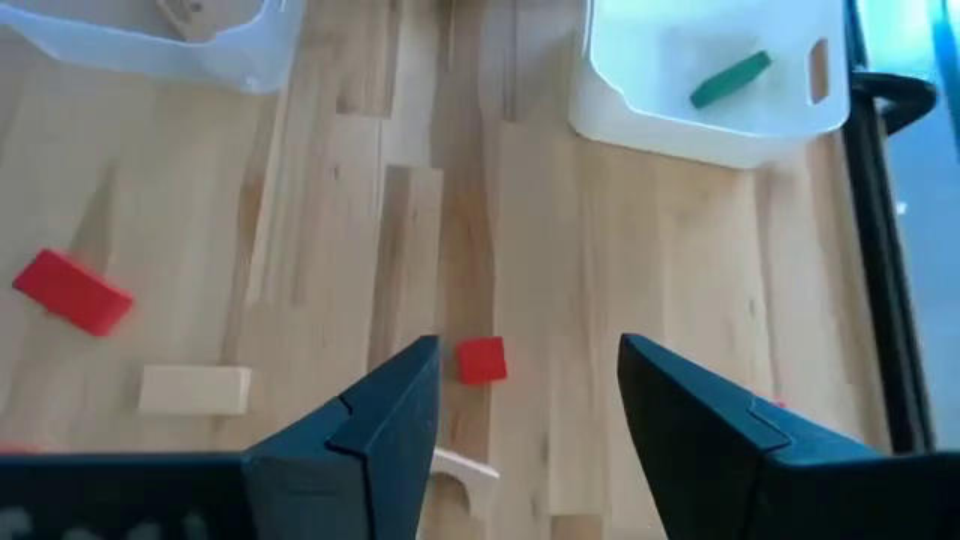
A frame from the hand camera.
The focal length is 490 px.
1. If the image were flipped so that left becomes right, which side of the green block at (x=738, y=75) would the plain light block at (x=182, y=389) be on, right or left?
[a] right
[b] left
a
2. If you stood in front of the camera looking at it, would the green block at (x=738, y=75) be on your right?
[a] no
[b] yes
a
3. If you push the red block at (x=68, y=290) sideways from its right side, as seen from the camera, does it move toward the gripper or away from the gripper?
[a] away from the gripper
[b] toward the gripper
a
